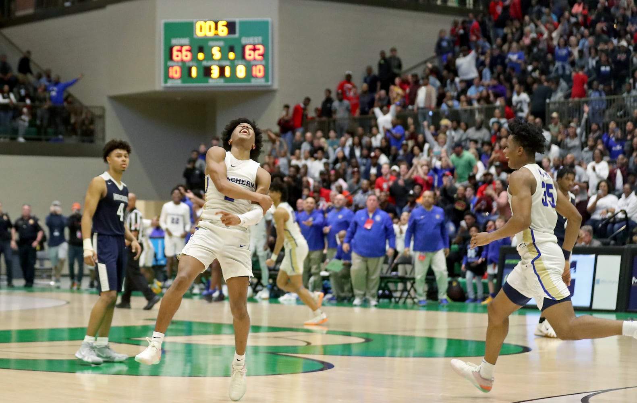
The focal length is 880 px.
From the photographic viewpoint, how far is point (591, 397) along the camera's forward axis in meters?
6.21

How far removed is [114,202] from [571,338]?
434 centimetres

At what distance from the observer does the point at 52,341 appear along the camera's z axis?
381 inches

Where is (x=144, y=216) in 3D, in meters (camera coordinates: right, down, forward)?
(-5.13, 0.45, 25.84)

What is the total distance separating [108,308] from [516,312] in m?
8.43

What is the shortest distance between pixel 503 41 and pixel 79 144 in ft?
43.7

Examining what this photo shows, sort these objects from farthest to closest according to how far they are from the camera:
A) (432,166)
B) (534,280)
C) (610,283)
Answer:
(432,166) → (610,283) → (534,280)

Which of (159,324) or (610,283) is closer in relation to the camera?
(159,324)

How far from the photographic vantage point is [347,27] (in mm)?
27734

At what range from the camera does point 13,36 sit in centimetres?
3156

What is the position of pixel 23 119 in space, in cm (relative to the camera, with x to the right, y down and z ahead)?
(-893, -249, 2658)

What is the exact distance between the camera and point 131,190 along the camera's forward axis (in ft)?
95.3

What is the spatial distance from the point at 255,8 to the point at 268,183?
2011 cm

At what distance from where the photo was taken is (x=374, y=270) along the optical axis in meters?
16.6

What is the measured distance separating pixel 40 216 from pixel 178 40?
705 cm

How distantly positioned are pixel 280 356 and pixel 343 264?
29.0 feet

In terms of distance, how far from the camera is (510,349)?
9367 millimetres

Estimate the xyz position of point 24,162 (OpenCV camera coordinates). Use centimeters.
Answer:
(-899, -119, 2683)

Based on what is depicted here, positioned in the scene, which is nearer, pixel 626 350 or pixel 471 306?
pixel 626 350

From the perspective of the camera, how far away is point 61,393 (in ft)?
20.1

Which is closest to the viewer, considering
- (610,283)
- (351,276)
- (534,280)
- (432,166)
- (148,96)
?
(534,280)

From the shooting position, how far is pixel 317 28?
88.9 ft

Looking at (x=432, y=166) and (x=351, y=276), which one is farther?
(x=432, y=166)
